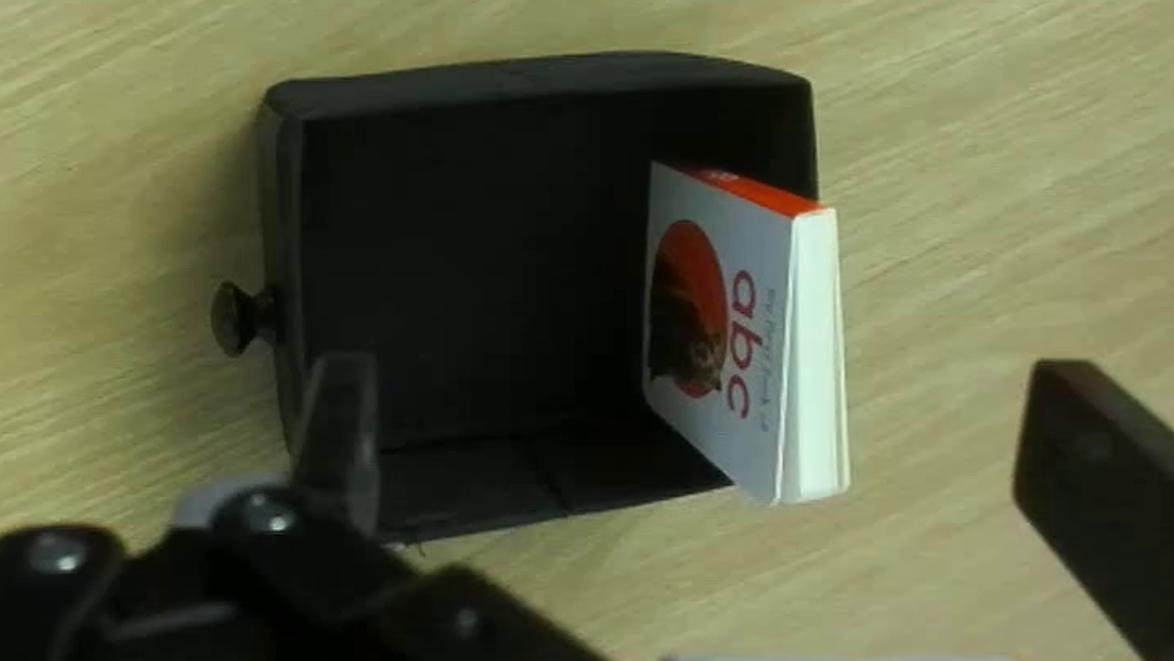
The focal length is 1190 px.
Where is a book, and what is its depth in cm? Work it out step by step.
Pixel: (739, 255)
Edge pixels: (733, 175), (750, 493)
Size in the image = √((750 - 733)² + (493 - 175)²) = 318 px
True size ≈ 10.1 cm
Distance from the camera = focal length · true size / size in the image = 1190 · 10.1 / 318 = 37.8 cm
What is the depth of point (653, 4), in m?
0.43
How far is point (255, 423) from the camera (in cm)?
42.7
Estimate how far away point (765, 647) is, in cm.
51.5
